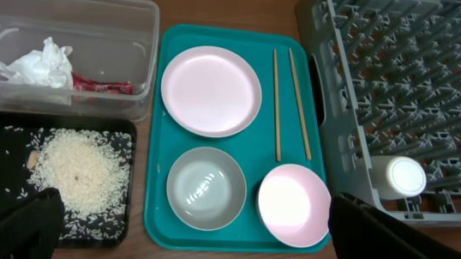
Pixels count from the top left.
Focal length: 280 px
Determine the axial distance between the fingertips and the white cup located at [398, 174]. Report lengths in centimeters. Approximately 25 cm.
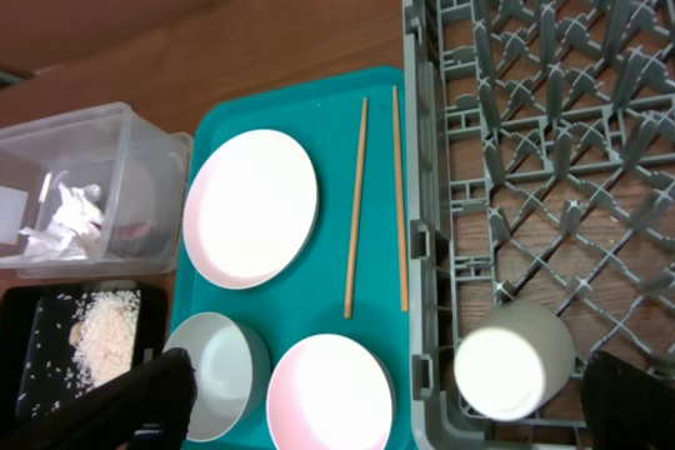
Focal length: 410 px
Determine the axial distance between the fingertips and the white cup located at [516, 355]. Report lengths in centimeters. Approximately 11 cm.
